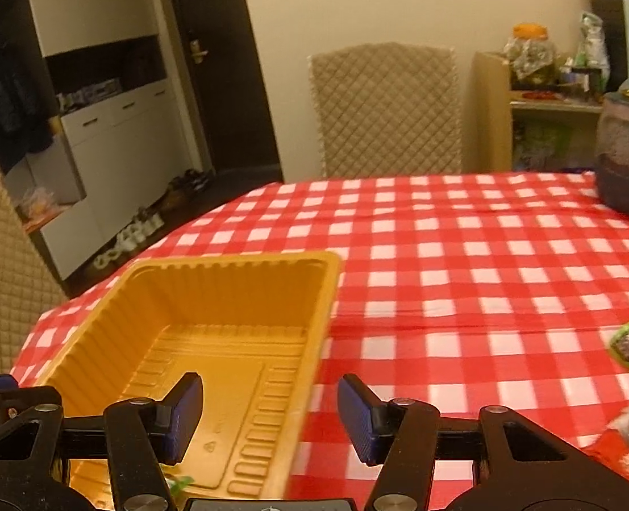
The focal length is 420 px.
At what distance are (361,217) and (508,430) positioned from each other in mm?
497

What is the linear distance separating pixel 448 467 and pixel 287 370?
157mm

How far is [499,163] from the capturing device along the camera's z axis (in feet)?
3.725

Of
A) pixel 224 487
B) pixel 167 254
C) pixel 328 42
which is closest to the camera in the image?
pixel 224 487

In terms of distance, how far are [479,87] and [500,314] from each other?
3.656ft

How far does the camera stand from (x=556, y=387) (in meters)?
0.280

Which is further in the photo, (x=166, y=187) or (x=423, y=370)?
(x=166, y=187)

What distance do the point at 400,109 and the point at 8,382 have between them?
118.5cm

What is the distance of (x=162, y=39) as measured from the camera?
2.806m

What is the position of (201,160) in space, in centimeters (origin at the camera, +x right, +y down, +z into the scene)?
(-90.2, -78.2, 332.1)

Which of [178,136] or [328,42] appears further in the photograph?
[178,136]

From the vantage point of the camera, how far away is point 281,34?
4.387ft

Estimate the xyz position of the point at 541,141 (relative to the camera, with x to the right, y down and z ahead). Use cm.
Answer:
(78.9, -39.9, 128.4)

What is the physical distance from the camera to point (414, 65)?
3.665 feet

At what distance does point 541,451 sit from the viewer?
0.236ft

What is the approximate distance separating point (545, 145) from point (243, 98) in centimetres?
237.5

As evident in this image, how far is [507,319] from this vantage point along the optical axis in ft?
1.171

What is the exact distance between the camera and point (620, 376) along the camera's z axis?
272 millimetres

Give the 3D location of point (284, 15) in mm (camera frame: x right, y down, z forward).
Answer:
(-82, -830, 1300)

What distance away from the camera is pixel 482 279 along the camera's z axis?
41.7cm

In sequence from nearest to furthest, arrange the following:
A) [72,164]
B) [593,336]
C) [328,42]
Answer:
[593,336] → [328,42] → [72,164]

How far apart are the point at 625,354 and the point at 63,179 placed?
2458 millimetres
